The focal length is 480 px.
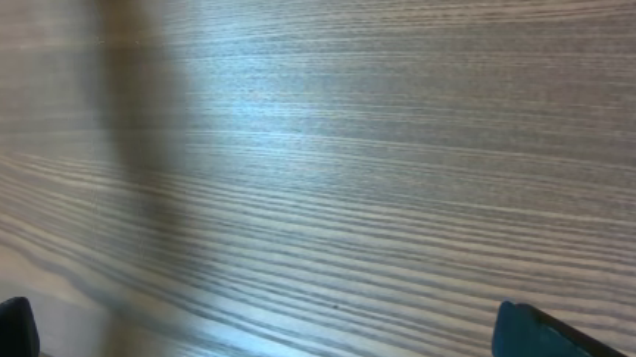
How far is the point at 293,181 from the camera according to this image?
1.229 ft

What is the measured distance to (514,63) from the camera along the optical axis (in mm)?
309

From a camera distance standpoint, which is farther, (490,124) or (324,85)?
(324,85)

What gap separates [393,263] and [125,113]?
0.29m

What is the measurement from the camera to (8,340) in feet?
0.27

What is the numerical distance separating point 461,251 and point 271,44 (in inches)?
8.38

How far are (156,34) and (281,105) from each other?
16.0cm

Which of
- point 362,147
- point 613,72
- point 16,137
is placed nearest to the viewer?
point 613,72

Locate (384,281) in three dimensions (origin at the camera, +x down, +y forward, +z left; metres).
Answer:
(0.071, 0.344, -0.046)

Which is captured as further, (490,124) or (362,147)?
(362,147)

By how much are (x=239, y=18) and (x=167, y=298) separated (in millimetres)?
258

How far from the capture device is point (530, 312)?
0.09 m

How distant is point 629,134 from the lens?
0.28 m

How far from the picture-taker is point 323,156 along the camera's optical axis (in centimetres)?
36.4

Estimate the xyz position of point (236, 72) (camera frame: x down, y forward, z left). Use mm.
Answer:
(-90, 398, 70)

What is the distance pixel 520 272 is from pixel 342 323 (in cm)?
12.7

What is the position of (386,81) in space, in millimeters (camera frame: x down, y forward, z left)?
(-70, 343, -48)

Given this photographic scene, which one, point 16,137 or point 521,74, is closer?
point 521,74

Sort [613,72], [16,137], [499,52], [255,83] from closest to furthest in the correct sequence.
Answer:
[613,72]
[499,52]
[255,83]
[16,137]

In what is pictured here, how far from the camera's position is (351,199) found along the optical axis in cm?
35.4

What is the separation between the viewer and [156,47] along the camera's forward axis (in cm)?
43.8

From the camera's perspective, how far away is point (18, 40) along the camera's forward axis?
53.4 cm
